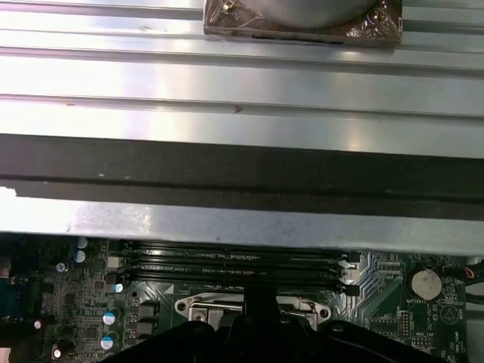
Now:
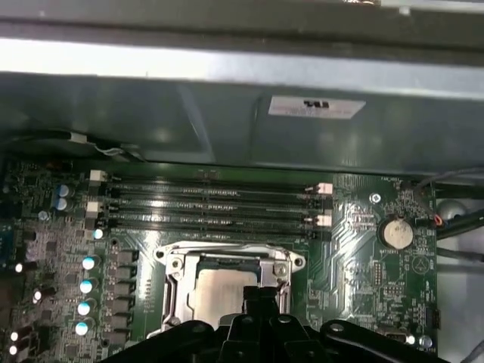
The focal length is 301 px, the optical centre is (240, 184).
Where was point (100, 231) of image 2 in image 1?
[120, 285]
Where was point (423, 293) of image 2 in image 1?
[452, 344]
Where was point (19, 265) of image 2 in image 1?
[37, 322]
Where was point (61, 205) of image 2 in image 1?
[80, 257]
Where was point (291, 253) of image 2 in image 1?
[316, 304]
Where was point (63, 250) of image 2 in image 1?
[82, 303]
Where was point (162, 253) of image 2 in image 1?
[183, 305]
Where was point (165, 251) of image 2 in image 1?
[186, 303]
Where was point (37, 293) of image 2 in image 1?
[56, 350]
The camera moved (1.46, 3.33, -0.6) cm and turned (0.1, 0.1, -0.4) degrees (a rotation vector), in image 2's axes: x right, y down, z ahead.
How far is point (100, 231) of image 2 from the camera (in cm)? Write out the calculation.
In image 1: (120, 285)
Lens distortion: small
With the camera's turn undone = (120, 285) rotated by (-0.1, -0.1, 0.4) degrees = (119, 285)
Parallax in y = 285 − 231 = 54 px
Pixels from centre = 285 − 184 = 101 px
Depth = (focal length × move down − pixels from centre × move ahead) ÷ parallax = (301 × 3.33 − 101 × (-0.6)) ÷ 54 = (1002.33 − (-60.6)) ÷ 54 = 1062.93 ÷ 54 = 19.7 cm
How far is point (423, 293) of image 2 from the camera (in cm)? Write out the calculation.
In image 1: (452, 344)
Lens distortion: small
With the camera's turn undone = (452, 344) rotated by (-0.1, -0.1, 0.4) degrees = (450, 346)
Parallax in y = 346 − 293 = 53 px
Pixels from centre = 346 − 184 = 162 px
Depth = (focal length × move down − pixels from centre × move ahead) ÷ parallax = (301 × 3.33 − 162 × (-0.6)) ÷ 53 = (1002.33 − (-97.2)) ÷ 53 = 1099.53 ÷ 53 = 20.7 cm
